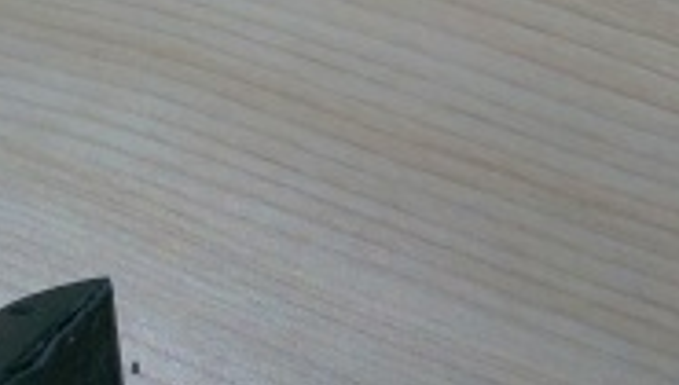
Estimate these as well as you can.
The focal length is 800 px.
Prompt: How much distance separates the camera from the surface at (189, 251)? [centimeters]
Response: About 14.7 cm.

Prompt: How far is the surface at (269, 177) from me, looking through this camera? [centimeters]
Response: About 15.6 cm.

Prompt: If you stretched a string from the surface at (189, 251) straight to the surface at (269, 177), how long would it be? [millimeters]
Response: About 21 mm.

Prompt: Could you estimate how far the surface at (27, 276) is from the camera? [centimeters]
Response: About 14.6 cm.

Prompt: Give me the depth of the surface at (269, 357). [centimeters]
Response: About 13.4 cm.

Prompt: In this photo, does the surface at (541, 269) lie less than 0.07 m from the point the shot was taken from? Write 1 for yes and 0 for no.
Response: 0

